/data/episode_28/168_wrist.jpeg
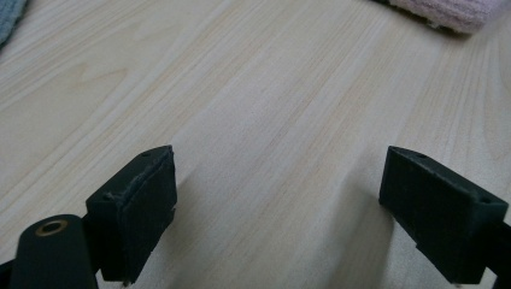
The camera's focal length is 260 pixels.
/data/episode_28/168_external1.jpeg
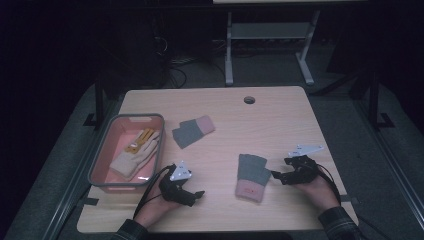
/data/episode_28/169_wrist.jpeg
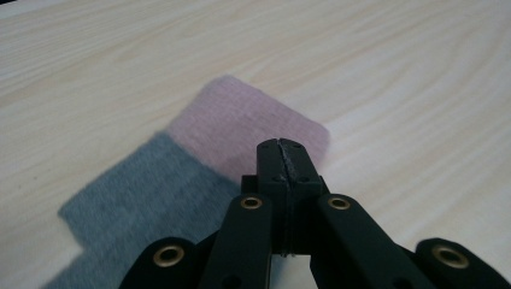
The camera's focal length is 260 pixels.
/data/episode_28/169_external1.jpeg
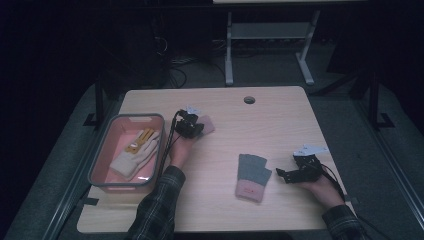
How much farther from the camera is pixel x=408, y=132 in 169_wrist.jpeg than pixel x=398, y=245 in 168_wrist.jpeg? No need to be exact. 65 mm
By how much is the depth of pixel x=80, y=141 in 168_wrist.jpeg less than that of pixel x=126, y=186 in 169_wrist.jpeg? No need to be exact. 25 mm
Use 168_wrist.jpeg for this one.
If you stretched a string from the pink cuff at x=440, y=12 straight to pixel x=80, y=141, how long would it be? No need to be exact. approximately 192 mm
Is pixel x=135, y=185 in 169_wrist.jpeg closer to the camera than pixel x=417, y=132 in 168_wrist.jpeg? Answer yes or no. no
